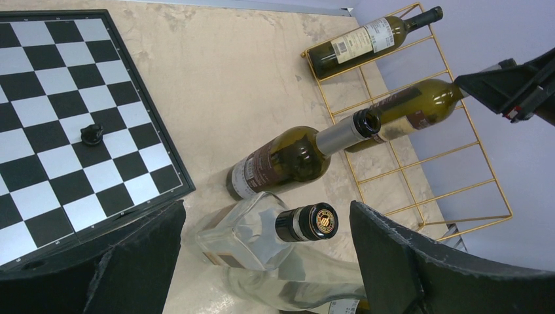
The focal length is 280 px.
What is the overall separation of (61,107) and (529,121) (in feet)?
2.962

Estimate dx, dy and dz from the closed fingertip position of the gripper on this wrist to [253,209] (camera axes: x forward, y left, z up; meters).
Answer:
(0.130, 0.020, -0.025)

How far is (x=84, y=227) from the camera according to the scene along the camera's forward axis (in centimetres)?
34.5

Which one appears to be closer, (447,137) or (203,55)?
(203,55)

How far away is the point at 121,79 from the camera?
41.8 centimetres

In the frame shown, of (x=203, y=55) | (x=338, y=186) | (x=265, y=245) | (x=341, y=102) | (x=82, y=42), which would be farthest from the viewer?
(x=341, y=102)

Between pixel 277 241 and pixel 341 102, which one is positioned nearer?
pixel 277 241

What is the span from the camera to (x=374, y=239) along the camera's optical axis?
0.381ft

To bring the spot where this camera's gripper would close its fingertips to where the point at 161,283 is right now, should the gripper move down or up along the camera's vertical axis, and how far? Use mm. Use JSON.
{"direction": "down", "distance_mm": 26}

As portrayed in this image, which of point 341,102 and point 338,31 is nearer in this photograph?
point 341,102

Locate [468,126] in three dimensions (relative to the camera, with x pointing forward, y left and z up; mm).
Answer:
(736, -493, 87)

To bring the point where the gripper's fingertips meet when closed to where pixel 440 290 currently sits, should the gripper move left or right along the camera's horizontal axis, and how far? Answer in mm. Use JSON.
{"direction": "right", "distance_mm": 49}

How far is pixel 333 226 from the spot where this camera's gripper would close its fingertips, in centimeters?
9.4

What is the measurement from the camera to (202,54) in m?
0.532

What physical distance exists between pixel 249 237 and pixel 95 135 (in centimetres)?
25.2

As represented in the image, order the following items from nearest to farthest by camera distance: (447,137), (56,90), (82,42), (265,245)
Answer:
(265,245), (56,90), (82,42), (447,137)

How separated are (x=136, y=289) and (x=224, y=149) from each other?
0.418 m

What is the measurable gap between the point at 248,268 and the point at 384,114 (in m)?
0.344

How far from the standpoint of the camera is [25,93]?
0.350 metres

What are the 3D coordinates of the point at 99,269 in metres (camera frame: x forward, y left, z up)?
(0.071, 0.046, -0.028)

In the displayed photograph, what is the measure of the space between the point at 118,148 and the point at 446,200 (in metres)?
0.856

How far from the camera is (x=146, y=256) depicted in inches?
3.86

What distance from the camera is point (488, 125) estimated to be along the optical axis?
70.2 centimetres

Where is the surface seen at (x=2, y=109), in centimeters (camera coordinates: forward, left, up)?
(33.4, 33.4, 6.0)

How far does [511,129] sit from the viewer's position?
668mm

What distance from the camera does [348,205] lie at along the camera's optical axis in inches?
24.69

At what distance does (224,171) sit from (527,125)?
27.29 inches
